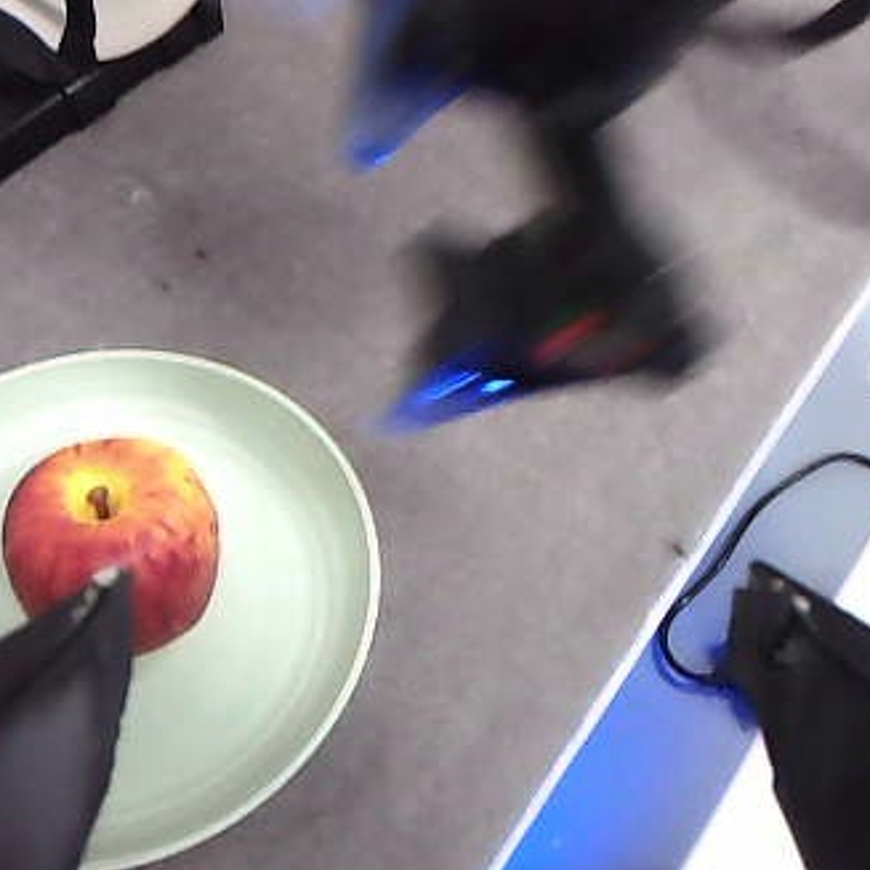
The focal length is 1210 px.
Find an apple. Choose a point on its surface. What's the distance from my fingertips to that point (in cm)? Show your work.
Where the fingertips would meet: at (436, 608), depth ≈ 13.3 cm
Apple: at (113, 501), depth ≈ 41.4 cm
Forward = object depth − fingertip depth = 41.4 − 13.3 = 28.1 cm
Right of the fingertips ≈ -11.1 cm
Down from the fingertips ≈ 2.0 cm
Straight-line distance = √(forward² + right² + down²) = √(28.1² + (-11.1)² + 2.0²) = 30.3 cm
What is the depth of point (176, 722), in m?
0.428
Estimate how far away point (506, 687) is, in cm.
44.7
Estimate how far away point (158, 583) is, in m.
0.413
